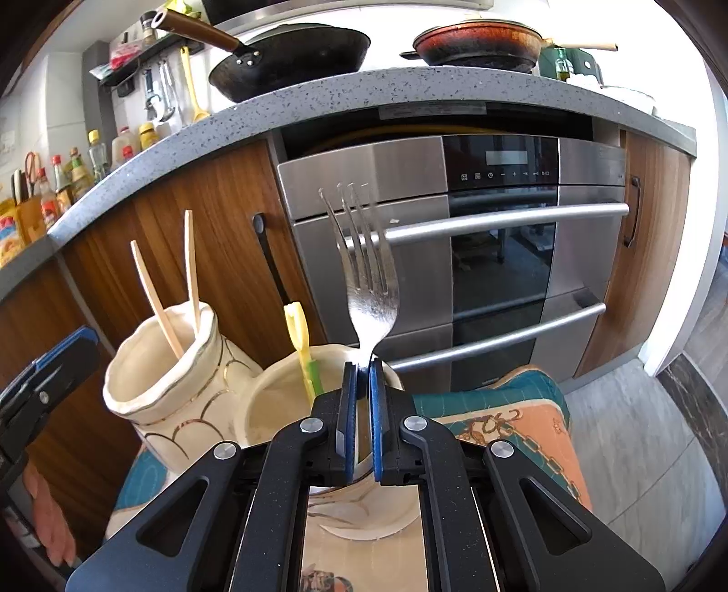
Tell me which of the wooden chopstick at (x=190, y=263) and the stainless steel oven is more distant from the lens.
the stainless steel oven

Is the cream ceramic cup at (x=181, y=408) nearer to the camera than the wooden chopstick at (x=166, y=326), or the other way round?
the cream ceramic cup

